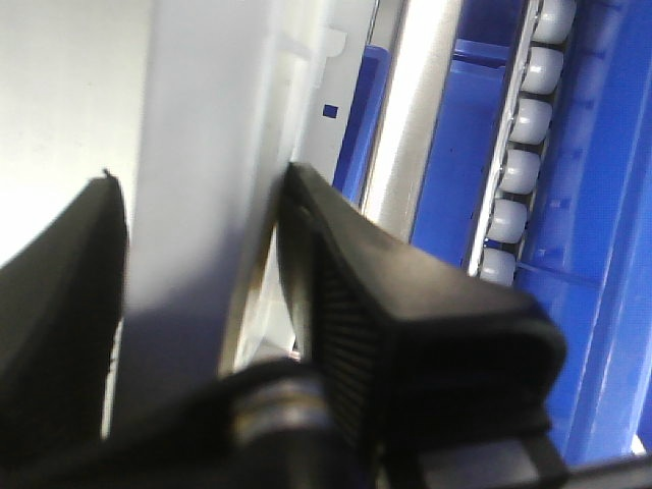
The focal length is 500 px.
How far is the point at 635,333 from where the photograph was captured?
0.664 feet

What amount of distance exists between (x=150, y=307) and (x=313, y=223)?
0.105 ft

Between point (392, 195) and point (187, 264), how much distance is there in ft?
0.649

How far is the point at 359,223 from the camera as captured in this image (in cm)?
9.2

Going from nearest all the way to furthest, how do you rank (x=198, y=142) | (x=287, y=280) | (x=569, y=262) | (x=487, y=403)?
(x=487, y=403)
(x=198, y=142)
(x=287, y=280)
(x=569, y=262)

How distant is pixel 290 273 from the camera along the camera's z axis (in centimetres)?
11.1

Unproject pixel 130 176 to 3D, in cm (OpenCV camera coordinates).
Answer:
(-10.4, -2.7, 27.2)

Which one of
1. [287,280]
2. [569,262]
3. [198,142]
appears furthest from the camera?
[569,262]

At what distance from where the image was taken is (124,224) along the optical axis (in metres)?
0.107

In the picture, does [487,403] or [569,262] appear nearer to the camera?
[487,403]

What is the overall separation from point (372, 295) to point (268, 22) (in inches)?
1.80

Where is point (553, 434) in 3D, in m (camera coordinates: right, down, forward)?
(0.098, 0.088, 0.213)

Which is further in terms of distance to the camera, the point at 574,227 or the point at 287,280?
the point at 574,227

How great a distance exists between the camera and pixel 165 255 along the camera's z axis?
86 millimetres

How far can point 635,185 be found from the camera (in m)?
0.214

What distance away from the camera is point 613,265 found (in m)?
0.213

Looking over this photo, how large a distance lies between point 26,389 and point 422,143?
0.237 metres

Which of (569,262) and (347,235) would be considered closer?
(347,235)

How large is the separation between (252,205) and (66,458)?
4.9 cm

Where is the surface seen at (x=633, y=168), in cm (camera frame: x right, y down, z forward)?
(13.4, -2.5, 21.7)

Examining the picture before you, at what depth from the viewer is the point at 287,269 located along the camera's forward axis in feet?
0.371

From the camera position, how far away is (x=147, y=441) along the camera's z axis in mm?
55

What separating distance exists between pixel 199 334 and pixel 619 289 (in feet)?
0.617
